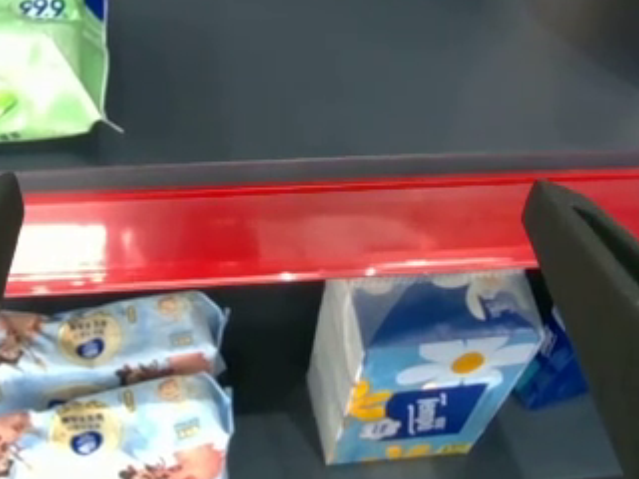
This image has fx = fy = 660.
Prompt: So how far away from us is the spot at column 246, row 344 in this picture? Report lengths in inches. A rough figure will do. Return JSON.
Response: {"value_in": 27}

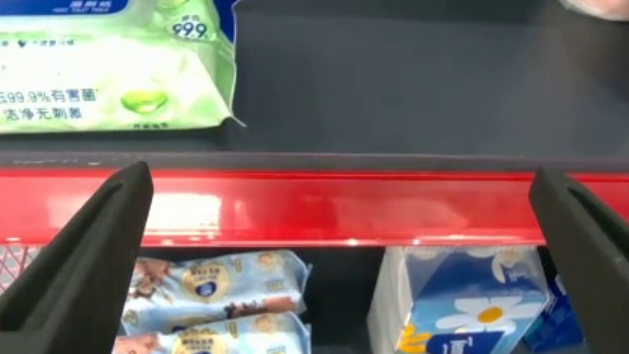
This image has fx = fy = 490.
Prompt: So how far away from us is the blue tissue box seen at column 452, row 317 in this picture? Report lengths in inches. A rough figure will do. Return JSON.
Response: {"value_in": 19}

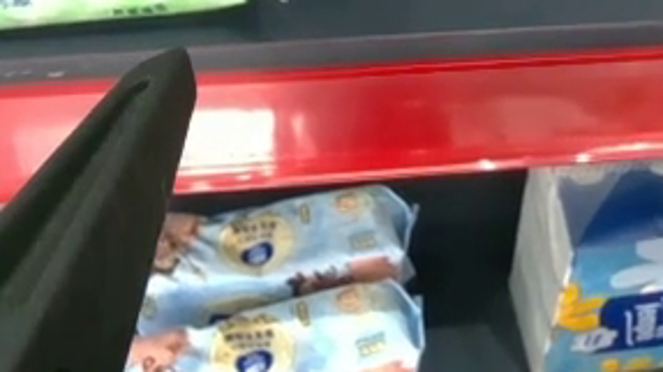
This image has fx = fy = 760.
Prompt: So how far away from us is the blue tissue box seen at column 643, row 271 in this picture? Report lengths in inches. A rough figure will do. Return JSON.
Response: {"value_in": 19}

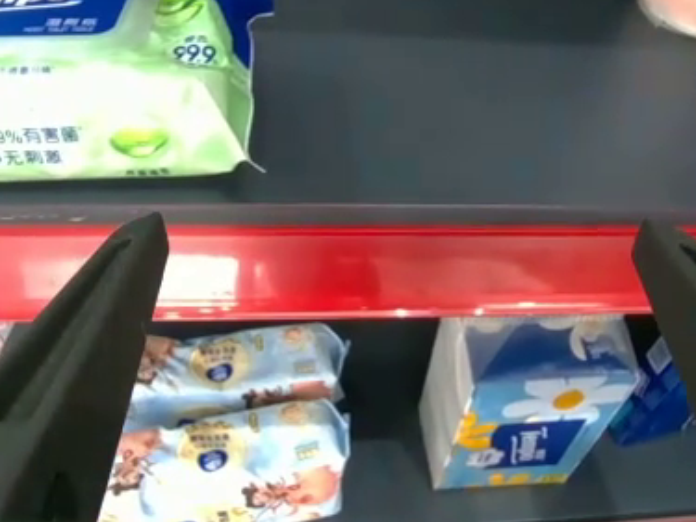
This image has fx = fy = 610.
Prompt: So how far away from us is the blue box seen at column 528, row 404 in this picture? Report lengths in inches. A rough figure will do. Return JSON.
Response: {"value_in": 19}

